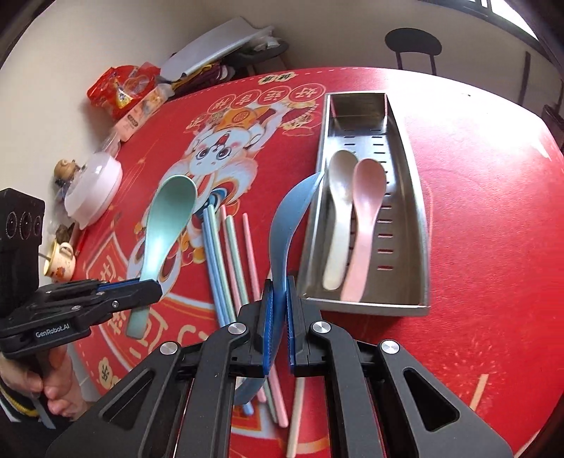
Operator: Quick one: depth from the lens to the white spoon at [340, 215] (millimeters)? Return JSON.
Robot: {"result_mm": 193}
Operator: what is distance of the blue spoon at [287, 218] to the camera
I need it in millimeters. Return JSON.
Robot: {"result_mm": 111}
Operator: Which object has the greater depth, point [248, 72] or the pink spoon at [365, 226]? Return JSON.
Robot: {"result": "point [248, 72]"}
